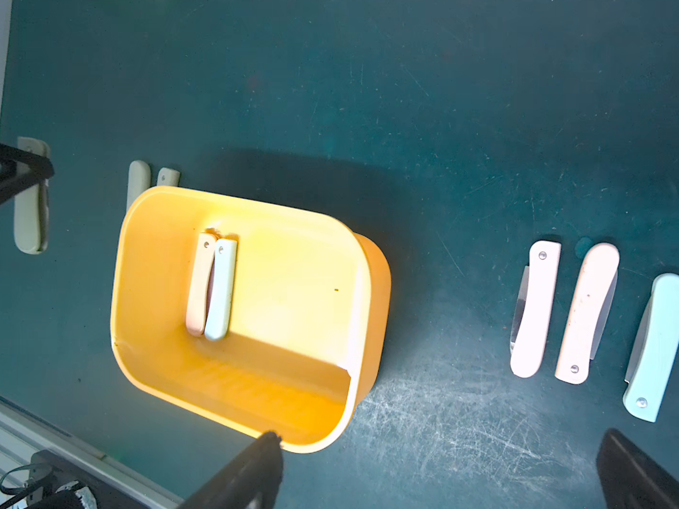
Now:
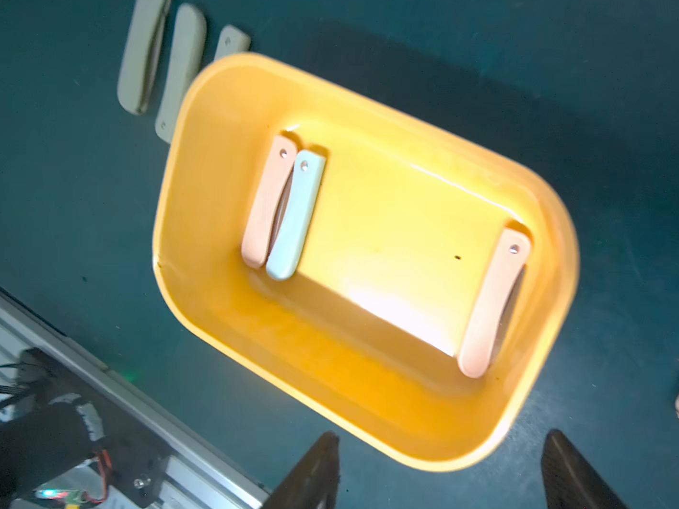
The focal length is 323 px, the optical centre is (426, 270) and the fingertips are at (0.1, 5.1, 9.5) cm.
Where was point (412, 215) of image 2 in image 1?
[300, 267]
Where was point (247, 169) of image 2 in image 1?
[183, 262]
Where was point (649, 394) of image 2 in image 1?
[490, 360]
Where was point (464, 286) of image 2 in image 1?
[342, 310]
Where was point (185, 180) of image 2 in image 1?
[130, 280]
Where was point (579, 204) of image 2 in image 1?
[408, 229]
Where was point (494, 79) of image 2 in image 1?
[337, 159]
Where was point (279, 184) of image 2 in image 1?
[207, 268]
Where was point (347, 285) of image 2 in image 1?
[265, 332]
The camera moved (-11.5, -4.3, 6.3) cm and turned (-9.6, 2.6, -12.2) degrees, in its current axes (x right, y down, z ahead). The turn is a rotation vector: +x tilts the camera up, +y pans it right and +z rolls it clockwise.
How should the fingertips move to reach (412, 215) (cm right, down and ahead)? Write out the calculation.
In image 1: (300, 267)
Lens distortion: small
Corrected for the turn = (300, 267) rotated by (9.6, -2.6, 12.2) degrees = (289, 183)
Disparity in x = 289 - 412 = -123 px
Pixels from centre = 289 - 426 = -137 px
Depth = (focal length · move right - pixels from centre · move ahead) / disparity = (323 · (-11.5) - (-137) · 6.3) / (-123) = (-3714.5 - (-863.1)) / (-123) = -2851.4 / (-123) = 23.2 cm
Right of the camera ≈ -1.0 cm
Down from the camera ≈ -3.7 cm
From the fingertips = (right, down, depth) - fingertips = (-1.0, -3.7, 23.2) - (0.1, 5.1, 9.5) = (-1.1, -8.8, 13.7) cm
Is that point where the fingertips would close? no
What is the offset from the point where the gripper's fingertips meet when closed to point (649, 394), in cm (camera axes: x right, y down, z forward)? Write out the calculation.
In image 1: (490, 360)
Lens distortion: small
Corrected for the turn = (490, 360) rotated by (9.6, -2.6, 12.2) degrees = (459, 313)
Disparity in x = 459 - 649 = -190 px
Pixels from centre = 459 - 426 = 33 px
Depth = (focal length · move right - pixels from centre · move ahead) / disparity = (323 · (-11.5) - 33 · 6.3) / (-190) = (-3714.5 - 207.9) / (-190) = -3922.4 / (-190) = 20.6 cm
Right of the camera ≈ 14.3 cm
Down from the camera ≈ 7.4 cm
From the fingertips = (right, down, depth) - fingertips = (14.3, 7.4, 20.6) - (0.1, 5.1, 9.5) = (14.2, 2.3, 11.1) cm
Is that point where the fingertips would close? no
